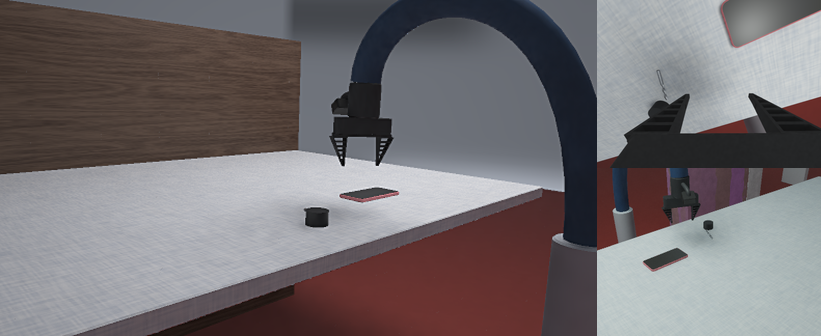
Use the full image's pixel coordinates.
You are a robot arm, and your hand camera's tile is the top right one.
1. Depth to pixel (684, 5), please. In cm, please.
15.7 cm
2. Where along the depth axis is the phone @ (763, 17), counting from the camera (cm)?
15.5 cm
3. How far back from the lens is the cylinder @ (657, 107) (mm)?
220 mm
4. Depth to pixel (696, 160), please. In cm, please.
4.7 cm
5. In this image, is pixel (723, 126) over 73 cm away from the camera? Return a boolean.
true
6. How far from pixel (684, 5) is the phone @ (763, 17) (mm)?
123 mm
